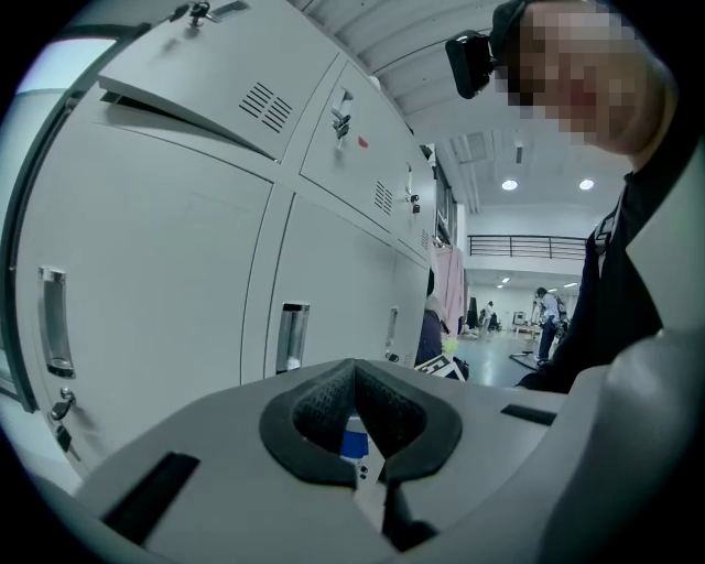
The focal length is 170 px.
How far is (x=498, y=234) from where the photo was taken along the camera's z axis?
13.541 ft

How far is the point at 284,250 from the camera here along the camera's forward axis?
0.205 metres

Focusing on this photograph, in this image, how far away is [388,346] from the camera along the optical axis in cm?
43.2

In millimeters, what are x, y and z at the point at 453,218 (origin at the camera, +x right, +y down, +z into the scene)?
(2928, -1820, 4282)

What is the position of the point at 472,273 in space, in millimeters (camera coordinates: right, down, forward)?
(3988, -232, 4898)

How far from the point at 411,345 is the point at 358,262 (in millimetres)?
425

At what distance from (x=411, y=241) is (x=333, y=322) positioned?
35.6cm

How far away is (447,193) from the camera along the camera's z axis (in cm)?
404.4

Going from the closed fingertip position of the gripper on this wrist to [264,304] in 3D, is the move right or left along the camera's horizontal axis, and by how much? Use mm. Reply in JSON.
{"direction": "left", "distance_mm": 117}

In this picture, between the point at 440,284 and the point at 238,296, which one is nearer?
the point at 238,296

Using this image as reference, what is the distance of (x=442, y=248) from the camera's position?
124.9 centimetres

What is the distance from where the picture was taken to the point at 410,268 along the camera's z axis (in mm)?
495

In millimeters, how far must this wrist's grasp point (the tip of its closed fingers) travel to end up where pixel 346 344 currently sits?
207

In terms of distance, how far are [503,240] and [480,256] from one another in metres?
0.898

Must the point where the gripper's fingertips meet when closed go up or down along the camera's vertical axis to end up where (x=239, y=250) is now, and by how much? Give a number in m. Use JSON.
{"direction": "up", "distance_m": 0.087}

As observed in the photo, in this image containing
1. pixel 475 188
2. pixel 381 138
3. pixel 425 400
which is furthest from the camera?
pixel 475 188

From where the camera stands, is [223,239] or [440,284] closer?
[223,239]

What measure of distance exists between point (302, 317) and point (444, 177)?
17.396ft

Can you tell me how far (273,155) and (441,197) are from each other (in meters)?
4.676

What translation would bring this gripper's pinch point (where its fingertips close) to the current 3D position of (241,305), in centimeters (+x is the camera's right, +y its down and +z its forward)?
(-13.6, -2.5, 5.9)

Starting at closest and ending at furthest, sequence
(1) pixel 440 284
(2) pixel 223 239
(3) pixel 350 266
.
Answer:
(2) pixel 223 239
(3) pixel 350 266
(1) pixel 440 284

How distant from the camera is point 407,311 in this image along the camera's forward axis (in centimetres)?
50.0

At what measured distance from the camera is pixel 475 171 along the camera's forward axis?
3551mm

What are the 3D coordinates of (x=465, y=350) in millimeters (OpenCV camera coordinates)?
(3067, 1927, 3851)

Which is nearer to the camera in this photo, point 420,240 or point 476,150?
point 420,240

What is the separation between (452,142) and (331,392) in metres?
5.154

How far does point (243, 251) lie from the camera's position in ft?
0.548
